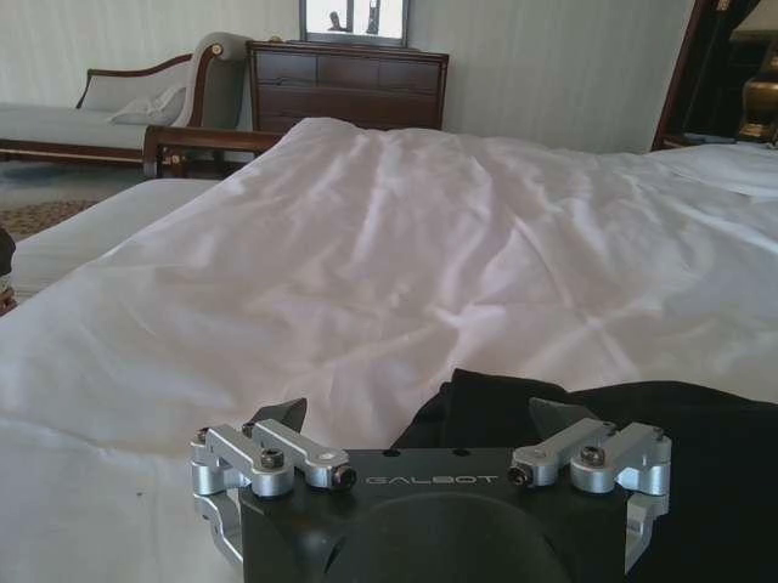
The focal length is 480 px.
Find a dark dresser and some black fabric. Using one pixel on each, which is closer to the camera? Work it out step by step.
Dark dresser: at (373, 88), depth ≈ 278.8 cm
Black fabric: at (717, 535), depth ≈ 23.1 cm
Compare the depths: 23.1 < 278.8
Answer: black fabric
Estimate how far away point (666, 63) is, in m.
3.135
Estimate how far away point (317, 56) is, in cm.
271.9
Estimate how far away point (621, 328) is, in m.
0.405
